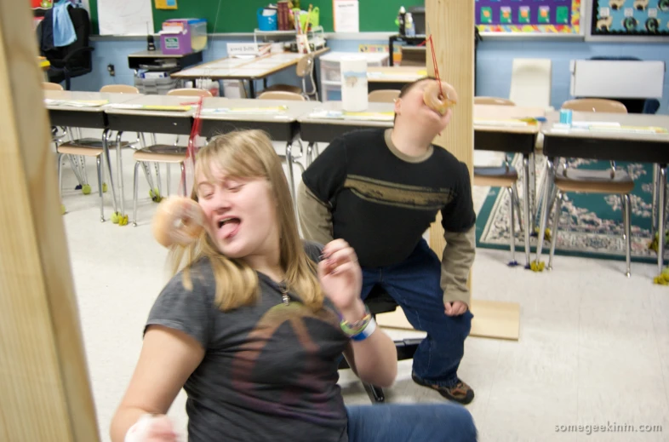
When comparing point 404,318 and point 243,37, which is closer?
point 404,318

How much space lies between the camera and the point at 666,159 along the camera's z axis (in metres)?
3.13

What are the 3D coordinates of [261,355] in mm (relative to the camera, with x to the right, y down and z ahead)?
(-121, 224, 1144)

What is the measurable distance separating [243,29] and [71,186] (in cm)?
317

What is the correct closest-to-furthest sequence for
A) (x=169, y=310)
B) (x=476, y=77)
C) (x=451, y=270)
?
(x=169, y=310), (x=451, y=270), (x=476, y=77)

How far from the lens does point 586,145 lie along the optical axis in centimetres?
321

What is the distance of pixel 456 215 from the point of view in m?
2.17

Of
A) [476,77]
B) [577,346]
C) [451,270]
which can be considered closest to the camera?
[451,270]

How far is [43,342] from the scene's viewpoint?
549 mm

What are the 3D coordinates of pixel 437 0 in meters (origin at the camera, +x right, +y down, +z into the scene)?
(0.35, -0.74, 2.30)

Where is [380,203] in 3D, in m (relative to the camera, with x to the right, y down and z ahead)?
(0.14, -0.05, 2.10)

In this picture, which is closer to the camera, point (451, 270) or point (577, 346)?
point (451, 270)

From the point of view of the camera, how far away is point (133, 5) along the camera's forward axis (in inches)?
305

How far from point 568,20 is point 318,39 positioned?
7.96 ft

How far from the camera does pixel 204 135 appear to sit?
4.11 meters

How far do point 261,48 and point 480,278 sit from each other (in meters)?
4.32

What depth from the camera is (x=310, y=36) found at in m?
7.04

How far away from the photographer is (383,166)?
2.09m

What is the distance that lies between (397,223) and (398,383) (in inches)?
27.8

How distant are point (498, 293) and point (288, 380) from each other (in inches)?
86.3

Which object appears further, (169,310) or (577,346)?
(577,346)

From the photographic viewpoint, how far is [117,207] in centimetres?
436

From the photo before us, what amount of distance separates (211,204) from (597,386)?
1.84 metres
